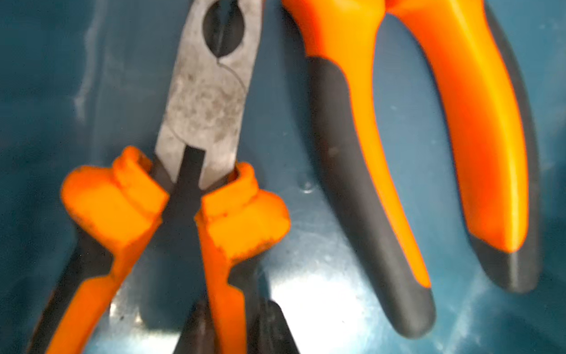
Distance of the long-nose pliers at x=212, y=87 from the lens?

Roughly 2.9 inches from the viewpoint.

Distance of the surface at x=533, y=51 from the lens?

Roughly 3.8 inches from the viewpoint.

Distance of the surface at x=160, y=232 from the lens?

Roughly 3.5 inches from the viewpoint.

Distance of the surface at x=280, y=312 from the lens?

Roughly 3.1 inches from the viewpoint.

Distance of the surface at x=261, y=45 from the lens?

Roughly 3.2 inches from the viewpoint.

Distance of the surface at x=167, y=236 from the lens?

Roughly 3.5 inches from the viewpoint.

